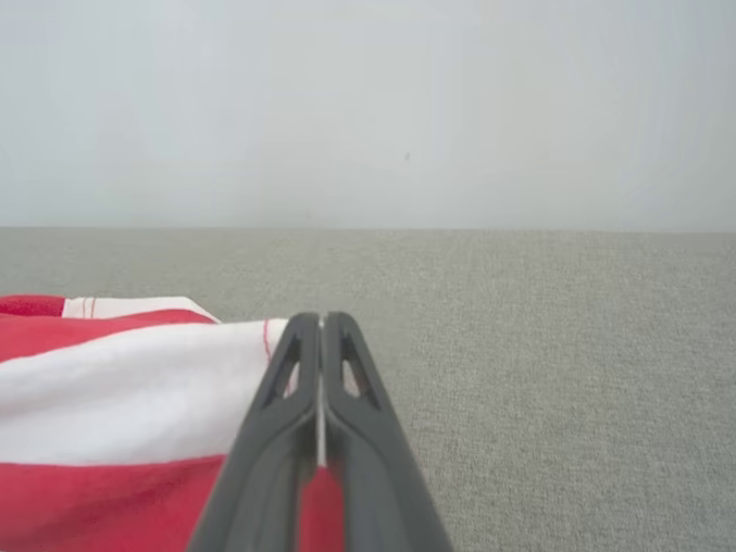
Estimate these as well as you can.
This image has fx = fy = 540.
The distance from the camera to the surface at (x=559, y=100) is 45.5 cm.
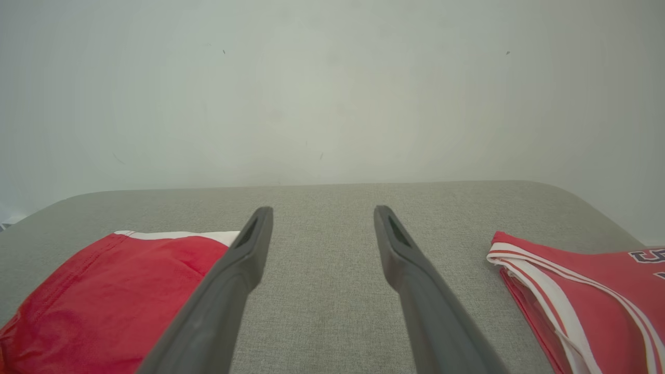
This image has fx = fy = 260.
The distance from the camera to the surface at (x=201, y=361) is 5.2 cm.
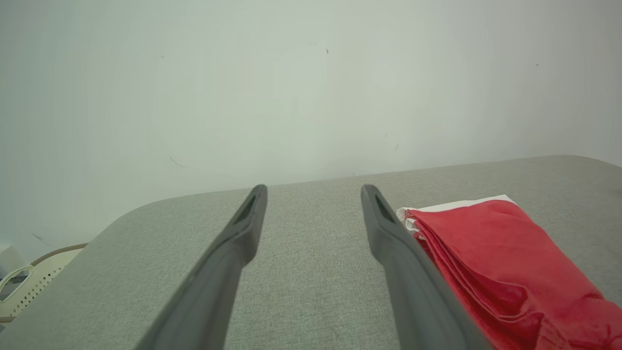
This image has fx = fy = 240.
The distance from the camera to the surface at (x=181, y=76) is 51.1 cm.
